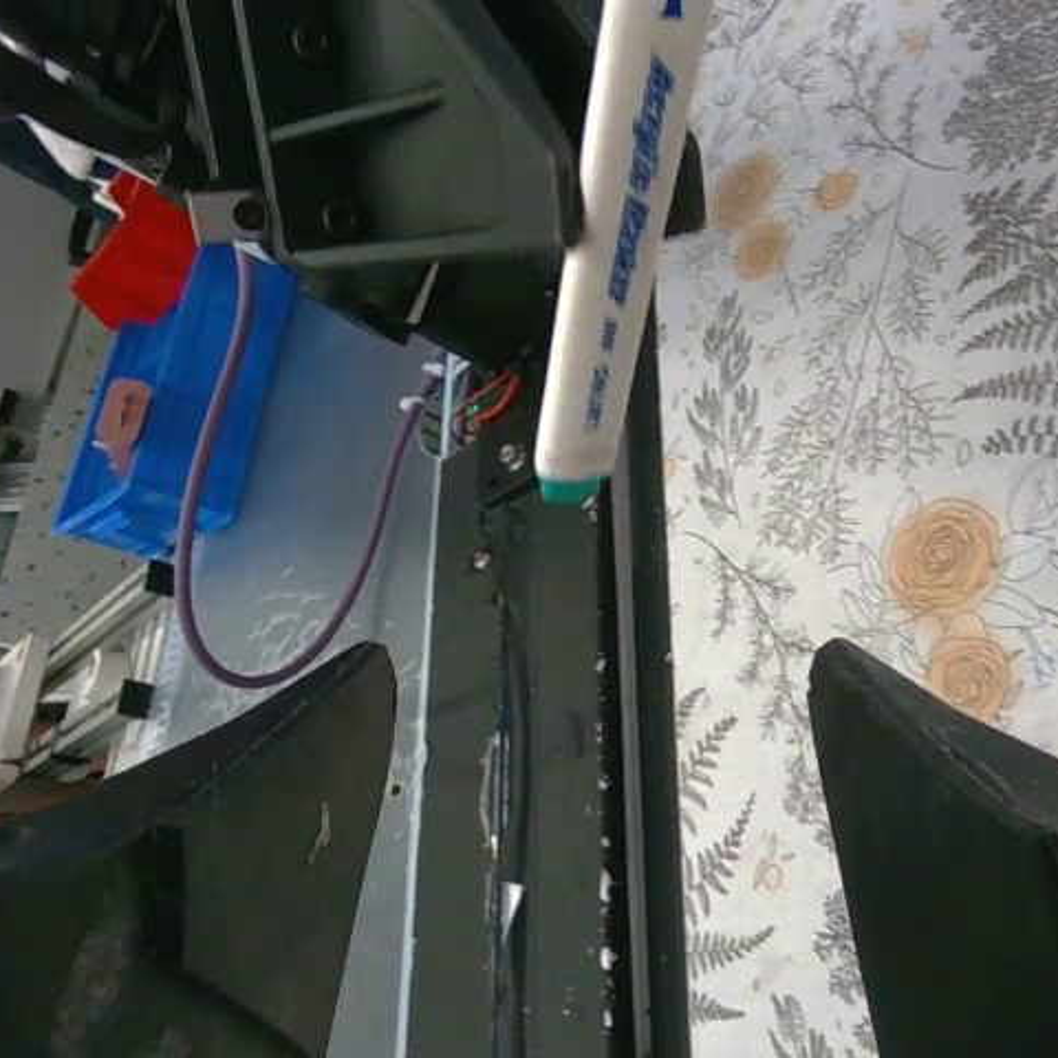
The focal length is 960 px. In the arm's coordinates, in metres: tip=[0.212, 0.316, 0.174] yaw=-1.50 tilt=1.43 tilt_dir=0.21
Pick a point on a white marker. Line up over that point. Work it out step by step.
White marker: at (640, 142)
Spot straight below the gripper: (1047, 820)
Gap right in the picture ≈ 0.047 m, ignoring height (the point only appears left of the landing spot because of the viewpoint)
Gap up in the picture ≈ 0.044 m
Picture right, in the arm's axes = (cos(yaw), sin(yaw)) = (cos(-1.50), sin(-1.50)) = (0.071, -0.997)
Picture up, in the arm's axes = (-sin(yaw), cos(yaw)) = (0.997, 0.071)
Move = gap right × picture right + gap up × picture up = 0.047 × (0.071, -0.997) + 0.044 × (0.997, 0.071) = (0.047, -0.044) m
New position = tip + move = (0.212, 0.316) + (0.047, -0.044) = (0.259, 0.272) m
Distance to move = √(0.047² + (-0.044)²) = 0.064 m
Lined up before the move (within 0.02 m)? 0.064 ≥ 0.02, so no
